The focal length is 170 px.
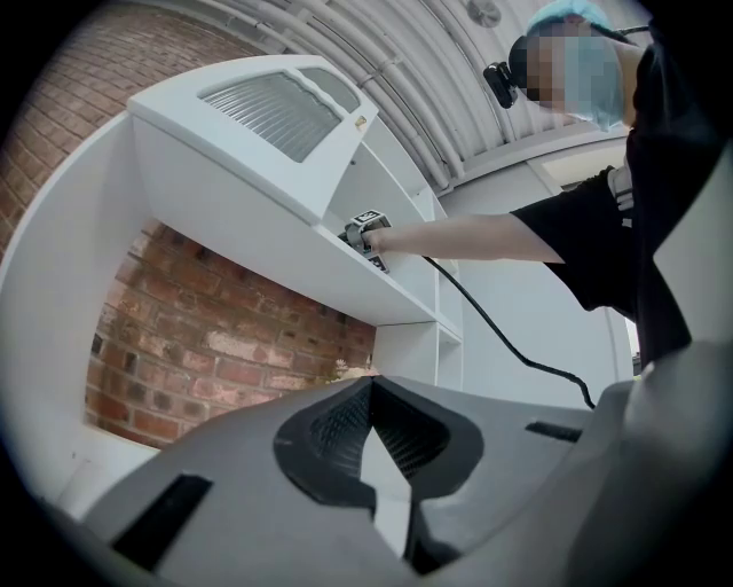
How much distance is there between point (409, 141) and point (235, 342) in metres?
1.509

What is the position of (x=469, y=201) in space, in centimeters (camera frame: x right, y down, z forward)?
(90.4, -80.7, 131.5)

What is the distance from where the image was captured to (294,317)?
1.586 ft

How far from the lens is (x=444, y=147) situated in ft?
3.156

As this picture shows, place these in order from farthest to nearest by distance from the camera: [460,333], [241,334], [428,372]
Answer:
[460,333]
[428,372]
[241,334]

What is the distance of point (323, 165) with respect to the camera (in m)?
0.218

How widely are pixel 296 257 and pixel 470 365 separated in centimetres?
106.1

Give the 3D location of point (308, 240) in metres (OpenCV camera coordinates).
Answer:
(-0.084, -0.074, 0.236)

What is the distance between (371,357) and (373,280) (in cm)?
47.3

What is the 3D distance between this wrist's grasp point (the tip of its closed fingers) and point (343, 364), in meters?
0.439

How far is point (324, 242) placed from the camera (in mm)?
236

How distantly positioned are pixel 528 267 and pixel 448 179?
1031 mm

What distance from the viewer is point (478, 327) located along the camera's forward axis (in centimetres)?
93.9

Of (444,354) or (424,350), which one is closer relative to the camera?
(424,350)

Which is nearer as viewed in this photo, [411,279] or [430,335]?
[430,335]

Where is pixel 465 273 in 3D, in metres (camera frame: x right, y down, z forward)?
(0.688, -0.127, 1.120)

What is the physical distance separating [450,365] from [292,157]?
0.779 meters

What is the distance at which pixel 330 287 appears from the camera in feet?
1.236

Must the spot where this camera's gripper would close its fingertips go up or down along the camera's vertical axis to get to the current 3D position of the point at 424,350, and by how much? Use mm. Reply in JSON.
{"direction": "down", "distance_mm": 113}

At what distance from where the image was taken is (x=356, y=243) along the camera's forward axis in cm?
35.5

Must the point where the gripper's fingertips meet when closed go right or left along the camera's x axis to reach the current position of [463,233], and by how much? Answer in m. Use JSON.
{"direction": "right", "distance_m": 0.160}

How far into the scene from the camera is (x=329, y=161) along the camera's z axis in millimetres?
228

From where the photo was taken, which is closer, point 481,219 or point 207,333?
point 481,219

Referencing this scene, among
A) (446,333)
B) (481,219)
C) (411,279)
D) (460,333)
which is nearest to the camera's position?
(481,219)

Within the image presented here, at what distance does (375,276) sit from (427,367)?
0.306 metres

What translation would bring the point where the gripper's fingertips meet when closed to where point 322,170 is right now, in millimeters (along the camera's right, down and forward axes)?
(-73, -228, 105)

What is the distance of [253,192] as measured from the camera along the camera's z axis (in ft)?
0.536
